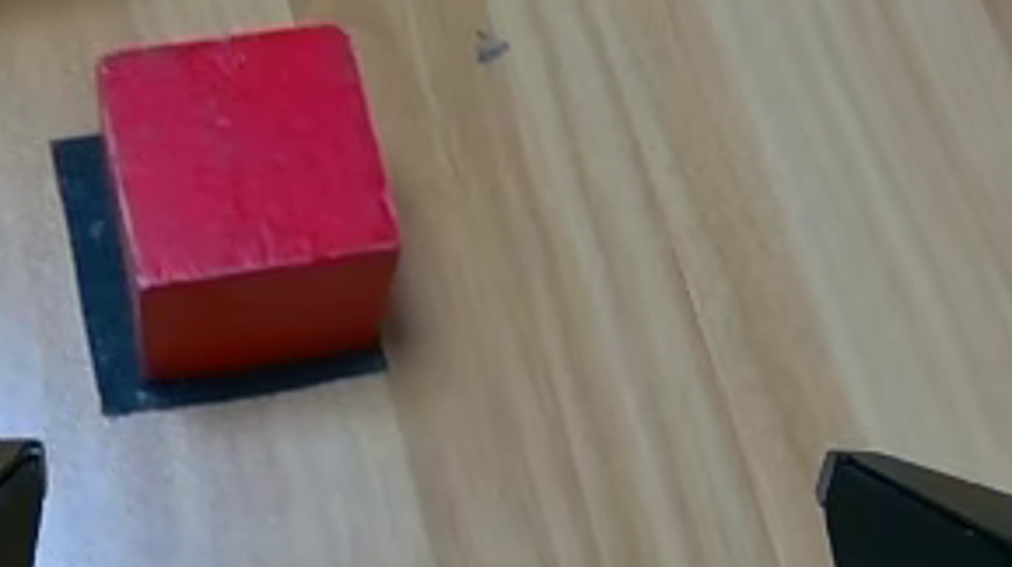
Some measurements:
The red block at pixel x=246, y=162 lies at roughly 20 centimetres from the camera.
The red block at pixel x=246, y=162 has a width of 4 centimetres.
